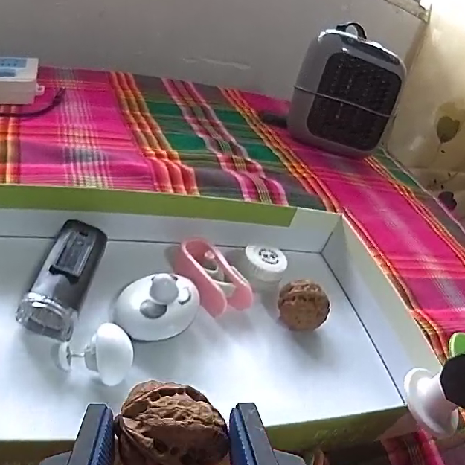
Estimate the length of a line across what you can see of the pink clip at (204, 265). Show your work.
Physical size: about 4.7 cm
Opposite edges: (186, 240), (236, 308)
Size in the image = sqrt((236 - 186)^2 + (308 - 240)^2) = 84 px
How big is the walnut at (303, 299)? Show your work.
Physical size: about 2.8 cm
Opposite edges: (303, 280), (303, 331)
Size in the image = 331 - 280 = 51 px
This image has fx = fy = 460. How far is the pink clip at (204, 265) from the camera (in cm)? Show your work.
Depth = focal length * physical size / size in the image = 460 * 4.7 / 84 = 25.7 cm
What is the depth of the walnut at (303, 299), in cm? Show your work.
Depth = focal length * physical size / size in the image = 460 * 2.8 / 51 = 25.3 cm
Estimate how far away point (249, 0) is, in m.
0.533
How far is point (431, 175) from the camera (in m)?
0.693
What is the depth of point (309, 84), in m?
0.419
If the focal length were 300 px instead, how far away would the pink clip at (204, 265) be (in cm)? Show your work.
Depth = focal length * physical size / size in the image = 300 * 4.7 / 84 = 16.8 cm
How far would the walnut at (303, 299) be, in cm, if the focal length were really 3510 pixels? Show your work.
Depth = focal length * physical size / size in the image = 3510 * 2.8 / 51 = 192.7 cm
